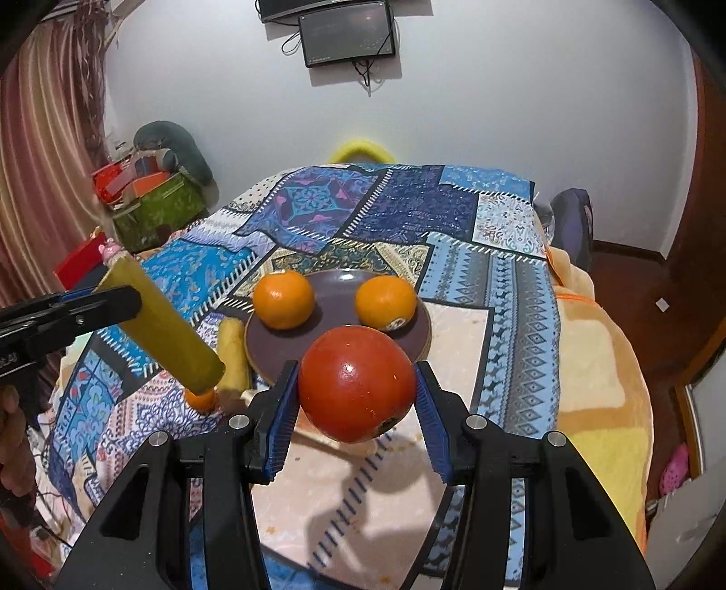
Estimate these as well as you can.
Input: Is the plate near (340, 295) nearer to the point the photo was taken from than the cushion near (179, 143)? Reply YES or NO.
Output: YES
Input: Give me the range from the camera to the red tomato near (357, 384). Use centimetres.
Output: 9.1 centimetres
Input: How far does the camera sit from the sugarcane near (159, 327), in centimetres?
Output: 13.4 centimetres
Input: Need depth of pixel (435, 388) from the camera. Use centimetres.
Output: 9.2 centimetres
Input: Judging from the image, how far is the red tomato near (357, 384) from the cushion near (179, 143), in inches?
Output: 66.0 inches
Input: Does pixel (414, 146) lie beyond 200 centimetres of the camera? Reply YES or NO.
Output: NO
